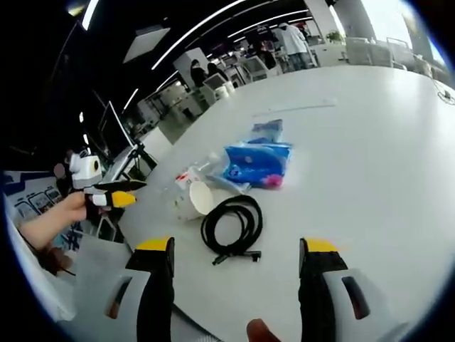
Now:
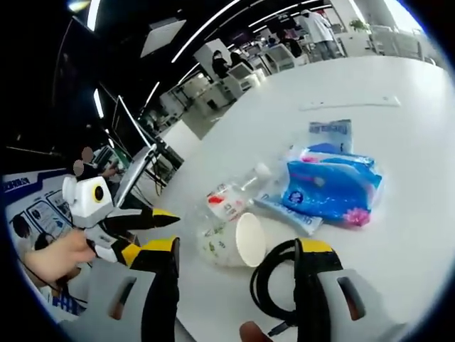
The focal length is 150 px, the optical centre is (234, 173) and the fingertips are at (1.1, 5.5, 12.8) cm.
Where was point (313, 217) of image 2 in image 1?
[243, 183]
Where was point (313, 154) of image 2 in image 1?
[250, 144]
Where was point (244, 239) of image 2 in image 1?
[197, 196]
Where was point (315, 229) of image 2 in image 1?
[244, 189]
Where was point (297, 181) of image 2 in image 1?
[234, 161]
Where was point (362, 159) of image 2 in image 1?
[284, 145]
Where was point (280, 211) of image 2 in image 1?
[222, 180]
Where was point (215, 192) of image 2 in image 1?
[181, 173]
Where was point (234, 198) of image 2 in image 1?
[193, 175]
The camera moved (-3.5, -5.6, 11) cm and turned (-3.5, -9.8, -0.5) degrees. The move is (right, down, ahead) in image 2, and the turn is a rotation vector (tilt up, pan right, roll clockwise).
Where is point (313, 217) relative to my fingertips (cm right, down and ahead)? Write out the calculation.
Match in image 1: (243, 183)
Lens distortion: too large to triangulate
Depth ≈ 17.2 cm
Right of the camera ≈ 10.3 cm
Down from the camera ≈ 5.7 cm
From the fingertips = (right, down, depth) - fingertips = (10.3, 5.7, 17.2) - (1.1, 5.5, 12.8) = (9.2, 0.2, 4.4) cm
Between the fingers? no
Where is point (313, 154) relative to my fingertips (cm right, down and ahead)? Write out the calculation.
Match in image 1: (250, 144)
Lens distortion: too large to triangulate
Depth ≈ 22.1 cm
Right of the camera ≈ 12.9 cm
Down from the camera ≈ -3.2 cm
From the fingertips = (right, down, depth) - fingertips = (12.9, -3.2, 22.1) - (1.1, 5.5, 12.8) = (11.8, -8.7, 9.3) cm
Between the fingers? no
